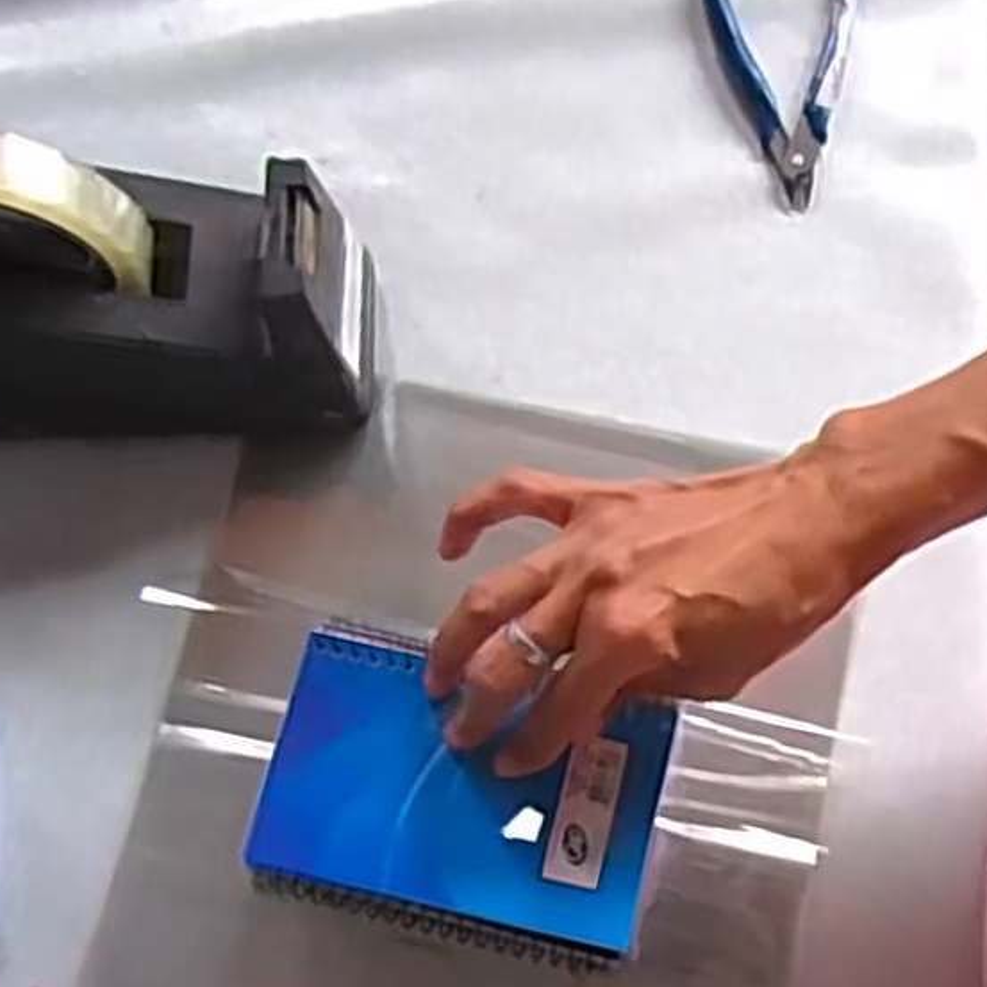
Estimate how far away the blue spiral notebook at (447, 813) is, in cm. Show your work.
Edge pixels: (271, 750), (652, 839)
True size ≈ 13.3 cm
Apparent size = √((652 - 271)² + (839 - 750)²) = 391 px
Focal length ≈ 1280 px
Distance from the camera = focal length × true size / apparent size = 1280 × 13.3 / 391 = 43.5 cm
